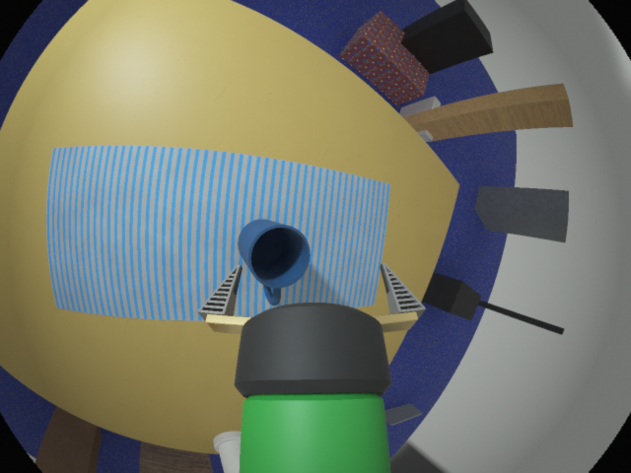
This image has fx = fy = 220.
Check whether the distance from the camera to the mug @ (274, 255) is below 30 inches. Yes.
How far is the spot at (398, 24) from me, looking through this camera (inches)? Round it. 60
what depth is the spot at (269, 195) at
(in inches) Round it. 12
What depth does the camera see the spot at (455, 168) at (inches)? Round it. 82
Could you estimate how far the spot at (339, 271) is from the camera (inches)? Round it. 15
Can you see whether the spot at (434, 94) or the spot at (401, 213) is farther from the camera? spot at (434, 94)
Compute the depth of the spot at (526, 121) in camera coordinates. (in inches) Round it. 27
